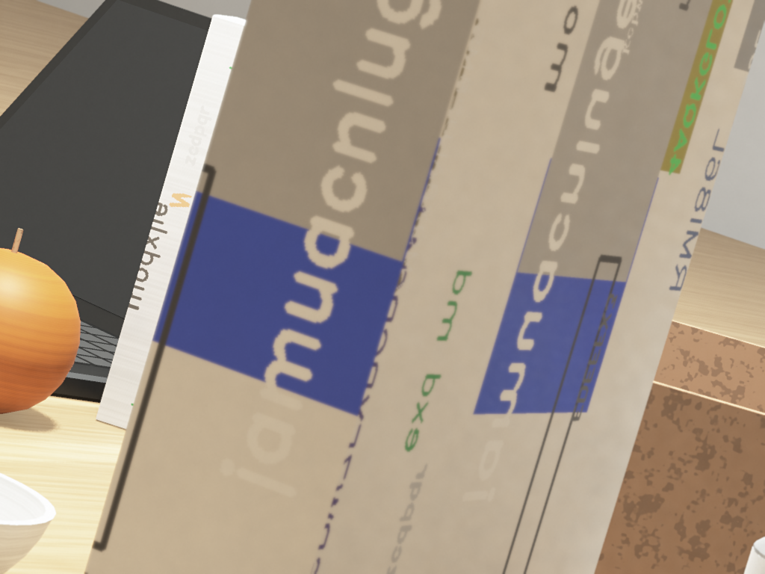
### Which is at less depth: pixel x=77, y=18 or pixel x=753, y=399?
pixel x=753, y=399

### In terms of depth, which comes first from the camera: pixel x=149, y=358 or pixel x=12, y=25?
pixel x=149, y=358

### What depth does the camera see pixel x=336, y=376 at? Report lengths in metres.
0.704 m

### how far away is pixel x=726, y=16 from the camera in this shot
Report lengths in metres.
0.832 m

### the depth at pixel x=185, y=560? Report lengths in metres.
0.718 m

